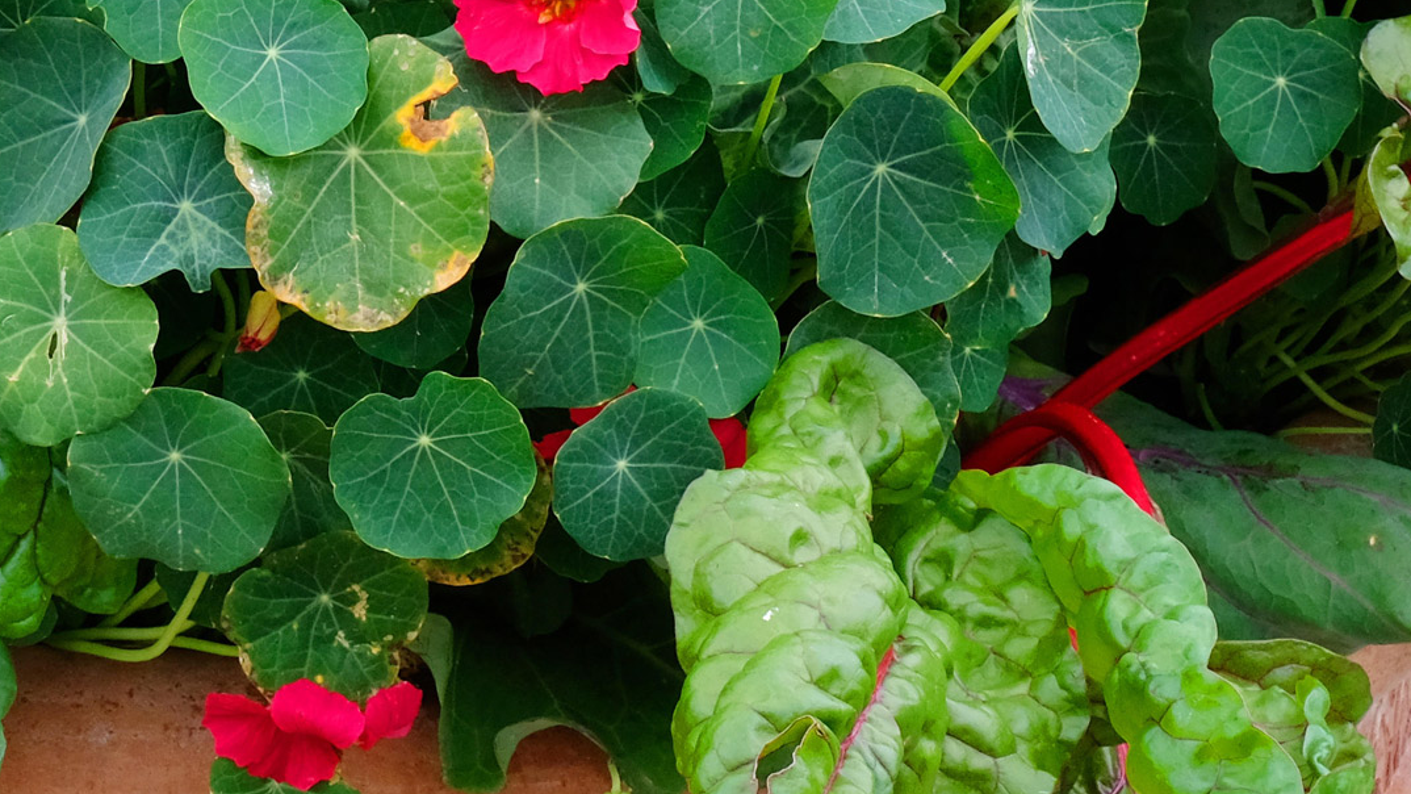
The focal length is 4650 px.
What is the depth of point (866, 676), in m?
0.937
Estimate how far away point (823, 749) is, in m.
0.926
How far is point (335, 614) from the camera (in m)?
0.996
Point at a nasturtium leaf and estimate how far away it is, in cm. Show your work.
Position in the image: (373, 199)
Endpoints: (280, 296), (457, 72)
Apparent size = √((457 - 280)² + (296 - 72)²) = 285 px
Actual size ≈ 6.0 cm
Depth = focal length × actual size / apparent size = 4650 × 6.0 / 285 = 97.9 cm
